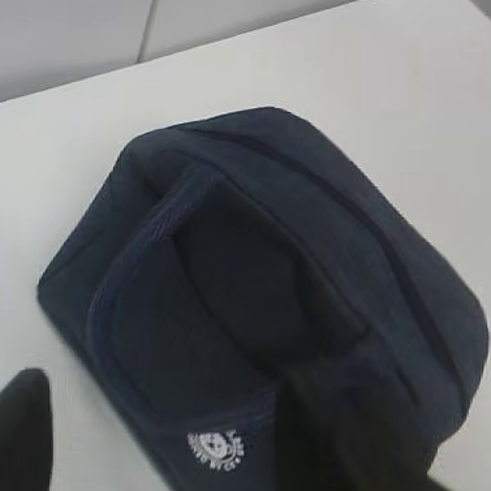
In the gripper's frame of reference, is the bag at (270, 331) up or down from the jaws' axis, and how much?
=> 0.076 m down
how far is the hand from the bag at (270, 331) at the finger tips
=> about 0.194 m
